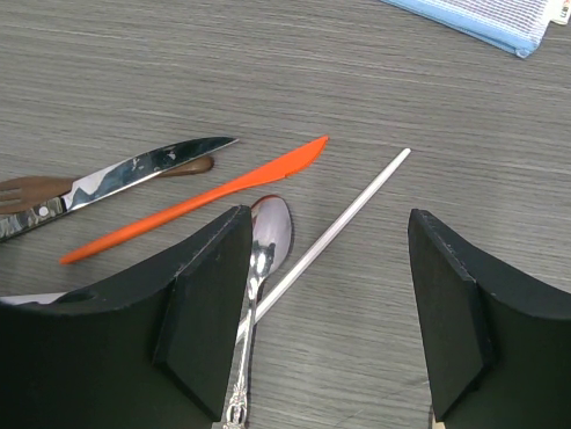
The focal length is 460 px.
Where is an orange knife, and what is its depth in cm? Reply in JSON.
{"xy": [297, 160], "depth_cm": 29.2}
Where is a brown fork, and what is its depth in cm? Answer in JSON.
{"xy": [31, 190], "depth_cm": 29.8}
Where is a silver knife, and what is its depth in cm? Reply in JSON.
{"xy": [143, 167], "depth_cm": 28.8}
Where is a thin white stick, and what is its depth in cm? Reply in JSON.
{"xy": [366, 195], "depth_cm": 28.5}
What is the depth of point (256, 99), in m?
0.30
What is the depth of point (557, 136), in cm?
28.6
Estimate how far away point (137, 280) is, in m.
0.09
